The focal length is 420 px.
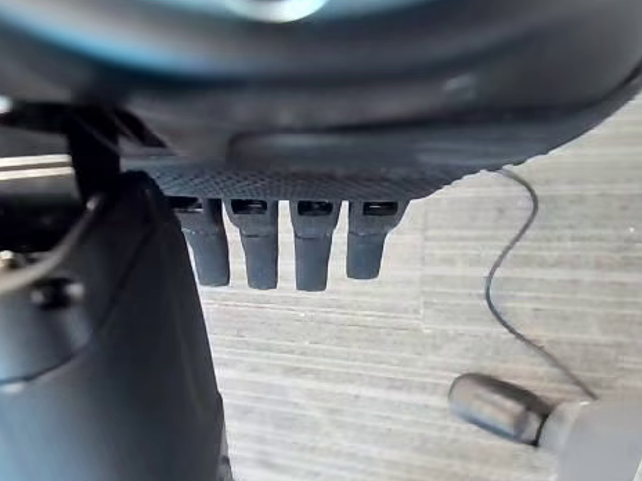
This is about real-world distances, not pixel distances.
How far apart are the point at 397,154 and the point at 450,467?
23.60 inches

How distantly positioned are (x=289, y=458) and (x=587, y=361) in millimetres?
414

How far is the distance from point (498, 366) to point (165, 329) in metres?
0.564

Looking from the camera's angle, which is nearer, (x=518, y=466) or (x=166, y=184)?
(x=166, y=184)

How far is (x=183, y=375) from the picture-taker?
6.7 cm

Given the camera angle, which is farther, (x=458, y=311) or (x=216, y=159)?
(x=458, y=311)

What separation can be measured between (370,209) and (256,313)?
524mm

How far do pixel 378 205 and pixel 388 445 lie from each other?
54.4cm

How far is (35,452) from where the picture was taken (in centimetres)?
4.7

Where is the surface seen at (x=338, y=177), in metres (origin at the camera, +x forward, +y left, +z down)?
(0.083, -0.003, -0.012)

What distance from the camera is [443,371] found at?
22.11 inches

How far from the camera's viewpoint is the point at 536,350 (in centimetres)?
53.6

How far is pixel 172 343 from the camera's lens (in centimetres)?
6.4

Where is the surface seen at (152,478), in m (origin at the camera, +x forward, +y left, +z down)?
(0.059, 0.025, 0.036)

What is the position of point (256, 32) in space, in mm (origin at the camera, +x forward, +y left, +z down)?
(46, 7, -22)

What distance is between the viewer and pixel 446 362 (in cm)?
56.1

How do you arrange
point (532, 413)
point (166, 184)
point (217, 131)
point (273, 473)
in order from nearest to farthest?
point (217, 131) < point (166, 184) < point (532, 413) < point (273, 473)

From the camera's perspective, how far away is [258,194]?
0.093m

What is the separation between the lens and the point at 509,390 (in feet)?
1.752

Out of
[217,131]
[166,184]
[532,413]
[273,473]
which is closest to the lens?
[217,131]

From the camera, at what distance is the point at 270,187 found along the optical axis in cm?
8.9

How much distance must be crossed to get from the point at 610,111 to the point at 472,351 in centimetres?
53.7

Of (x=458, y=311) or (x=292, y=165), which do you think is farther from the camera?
(x=458, y=311)
